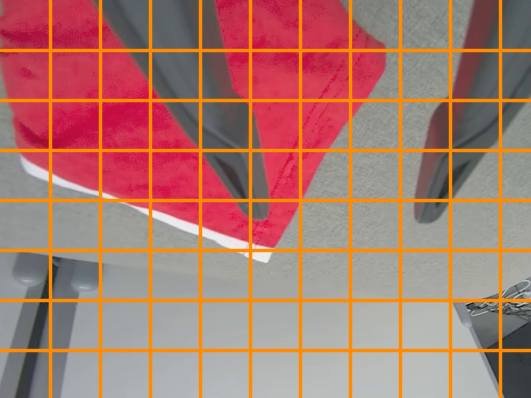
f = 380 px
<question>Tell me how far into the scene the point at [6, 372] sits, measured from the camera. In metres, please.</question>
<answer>0.492</answer>
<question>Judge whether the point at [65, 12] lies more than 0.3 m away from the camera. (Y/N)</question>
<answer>N</answer>
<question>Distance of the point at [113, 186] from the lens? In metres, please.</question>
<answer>0.210</answer>
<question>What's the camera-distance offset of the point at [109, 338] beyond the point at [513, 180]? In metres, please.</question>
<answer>0.255</answer>
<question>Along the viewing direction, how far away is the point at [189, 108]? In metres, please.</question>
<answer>0.077</answer>
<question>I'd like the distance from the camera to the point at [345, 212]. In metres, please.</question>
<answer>0.320</answer>
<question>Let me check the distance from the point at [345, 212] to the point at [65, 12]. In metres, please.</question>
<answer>0.232</answer>
